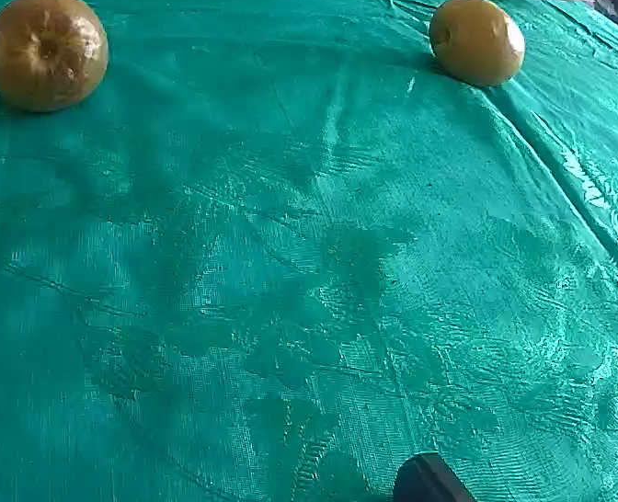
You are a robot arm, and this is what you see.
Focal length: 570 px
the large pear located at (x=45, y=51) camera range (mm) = 179
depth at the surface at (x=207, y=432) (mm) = 117
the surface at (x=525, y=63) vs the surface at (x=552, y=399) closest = surface at (x=552, y=399)
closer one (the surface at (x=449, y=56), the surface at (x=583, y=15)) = surface at (x=449, y=56)
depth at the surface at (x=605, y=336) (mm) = 169
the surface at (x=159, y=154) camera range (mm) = 190
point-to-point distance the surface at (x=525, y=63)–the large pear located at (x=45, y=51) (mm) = 297
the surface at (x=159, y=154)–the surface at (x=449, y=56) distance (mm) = 175
